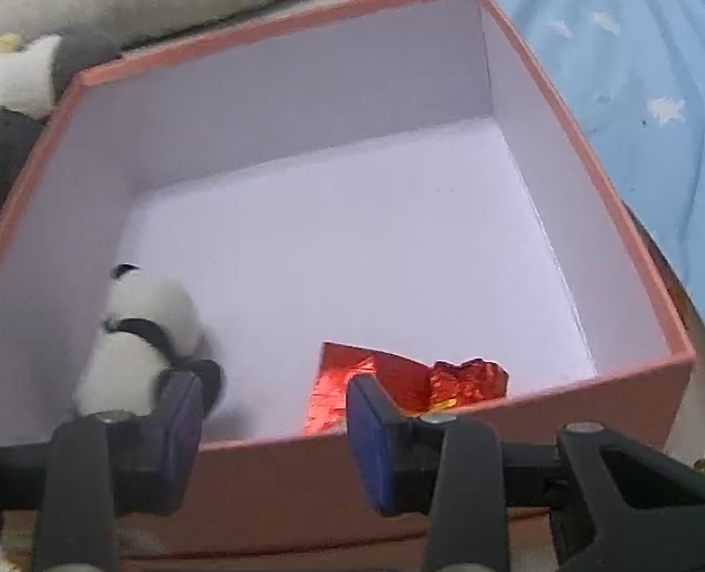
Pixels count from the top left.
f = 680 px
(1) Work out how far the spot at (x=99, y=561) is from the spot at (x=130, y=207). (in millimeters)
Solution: 488 mm
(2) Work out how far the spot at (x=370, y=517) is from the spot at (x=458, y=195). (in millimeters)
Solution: 263 mm
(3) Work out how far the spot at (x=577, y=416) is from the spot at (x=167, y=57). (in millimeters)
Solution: 389 mm
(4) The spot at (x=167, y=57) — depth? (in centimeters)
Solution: 45.8 cm
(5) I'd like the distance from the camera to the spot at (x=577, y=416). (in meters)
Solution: 0.205 m
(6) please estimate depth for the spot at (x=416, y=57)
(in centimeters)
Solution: 47.0 cm
